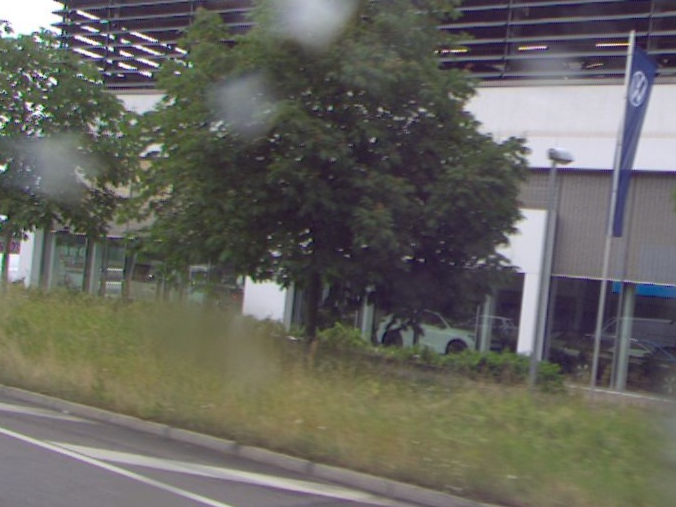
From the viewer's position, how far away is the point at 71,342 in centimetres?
1440

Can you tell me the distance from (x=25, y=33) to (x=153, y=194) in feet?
30.0

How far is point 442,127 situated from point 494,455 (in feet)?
27.2

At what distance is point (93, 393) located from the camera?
1214cm

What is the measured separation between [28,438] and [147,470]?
1591 mm

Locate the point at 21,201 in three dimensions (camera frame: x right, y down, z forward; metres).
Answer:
(-6.60, -1.00, 22.74)

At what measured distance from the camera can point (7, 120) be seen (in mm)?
24638

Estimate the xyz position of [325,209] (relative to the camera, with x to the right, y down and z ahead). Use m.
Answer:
(-0.15, -0.62, 15.23)

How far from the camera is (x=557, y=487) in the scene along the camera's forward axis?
26.9ft

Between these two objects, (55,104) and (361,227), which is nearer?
(361,227)

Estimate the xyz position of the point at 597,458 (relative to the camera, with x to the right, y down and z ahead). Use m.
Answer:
(2.56, 1.95, 9.41)

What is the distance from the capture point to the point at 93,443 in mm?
9617

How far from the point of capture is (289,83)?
16338 mm

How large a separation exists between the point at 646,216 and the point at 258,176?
1491 centimetres

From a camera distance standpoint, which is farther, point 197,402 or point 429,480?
point 197,402

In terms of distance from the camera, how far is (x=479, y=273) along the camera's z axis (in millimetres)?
16872

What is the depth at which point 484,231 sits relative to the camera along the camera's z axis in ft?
50.7

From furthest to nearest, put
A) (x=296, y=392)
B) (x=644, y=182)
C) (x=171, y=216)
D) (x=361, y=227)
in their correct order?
(x=644, y=182) > (x=171, y=216) > (x=361, y=227) > (x=296, y=392)

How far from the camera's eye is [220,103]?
17.1m

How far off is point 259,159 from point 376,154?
1962 millimetres

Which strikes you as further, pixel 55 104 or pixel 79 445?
pixel 55 104

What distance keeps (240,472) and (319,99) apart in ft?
24.4

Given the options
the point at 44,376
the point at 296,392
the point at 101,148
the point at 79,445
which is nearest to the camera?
the point at 79,445
